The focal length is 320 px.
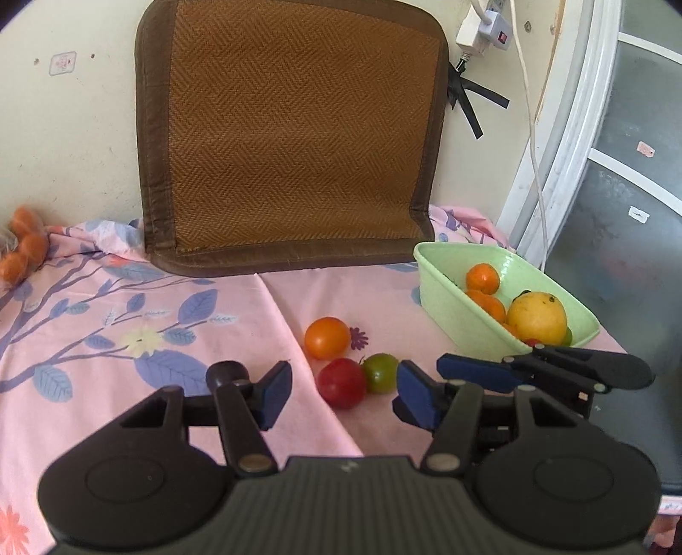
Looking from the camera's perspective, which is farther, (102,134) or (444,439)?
(102,134)

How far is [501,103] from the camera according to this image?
43.3 cm

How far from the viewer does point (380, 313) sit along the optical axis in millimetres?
283

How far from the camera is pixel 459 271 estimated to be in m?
0.341

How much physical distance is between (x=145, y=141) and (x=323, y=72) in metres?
0.205

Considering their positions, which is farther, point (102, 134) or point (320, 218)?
point (320, 218)

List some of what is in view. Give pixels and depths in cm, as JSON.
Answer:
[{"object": "pale green bowl", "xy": [443, 307], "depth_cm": 26.7}, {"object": "woven mat", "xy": [293, 141], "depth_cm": 32.2}]

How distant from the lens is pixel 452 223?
47.6 centimetres

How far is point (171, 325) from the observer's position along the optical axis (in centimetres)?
21.1

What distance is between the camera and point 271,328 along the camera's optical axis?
0.235 meters

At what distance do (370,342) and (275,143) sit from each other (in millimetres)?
235

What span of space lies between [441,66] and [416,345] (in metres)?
0.367

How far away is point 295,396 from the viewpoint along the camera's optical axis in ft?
0.612

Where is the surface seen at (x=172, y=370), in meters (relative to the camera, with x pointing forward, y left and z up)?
(0.177, 0.113, -0.049)

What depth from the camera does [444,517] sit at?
0.043 metres

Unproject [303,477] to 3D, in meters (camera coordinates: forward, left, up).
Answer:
(0.054, 0.009, -0.036)

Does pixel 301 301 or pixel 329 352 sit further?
pixel 301 301

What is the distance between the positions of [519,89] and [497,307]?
1.486ft
